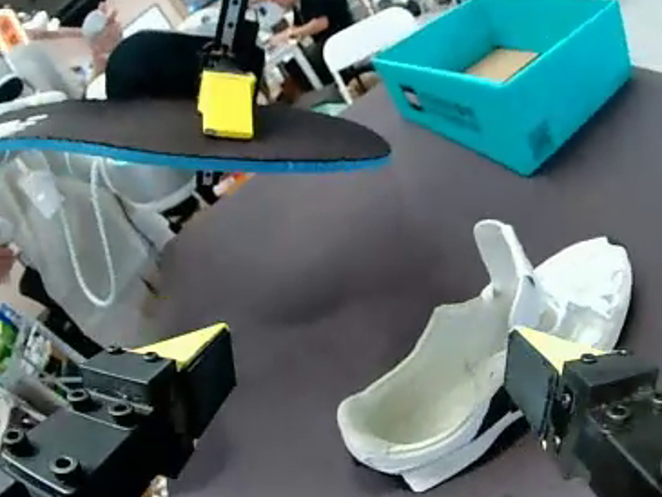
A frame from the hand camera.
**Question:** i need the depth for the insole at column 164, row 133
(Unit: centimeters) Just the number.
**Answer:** 14.2

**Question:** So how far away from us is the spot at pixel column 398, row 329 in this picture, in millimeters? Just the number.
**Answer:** 422

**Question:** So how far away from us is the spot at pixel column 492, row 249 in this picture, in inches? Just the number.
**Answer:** 9.4

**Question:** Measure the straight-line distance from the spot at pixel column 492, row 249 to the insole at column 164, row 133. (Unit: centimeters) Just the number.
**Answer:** 20.7

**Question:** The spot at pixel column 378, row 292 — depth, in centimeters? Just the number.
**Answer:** 47.2

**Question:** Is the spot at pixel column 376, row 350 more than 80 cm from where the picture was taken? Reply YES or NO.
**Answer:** NO

